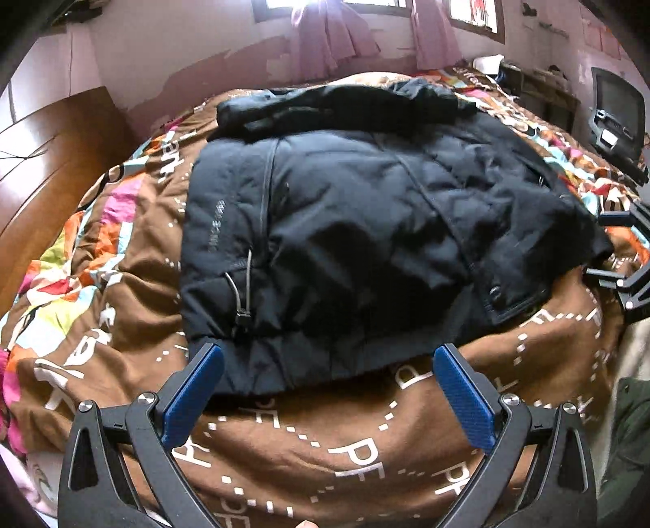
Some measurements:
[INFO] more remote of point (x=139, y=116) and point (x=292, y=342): point (x=139, y=116)
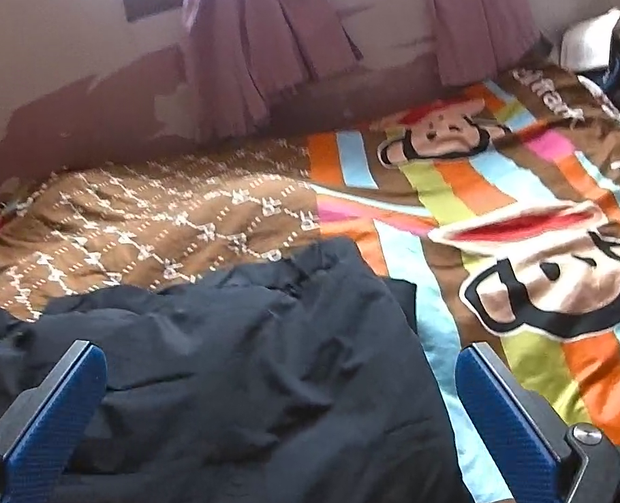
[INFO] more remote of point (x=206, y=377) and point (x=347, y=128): point (x=347, y=128)
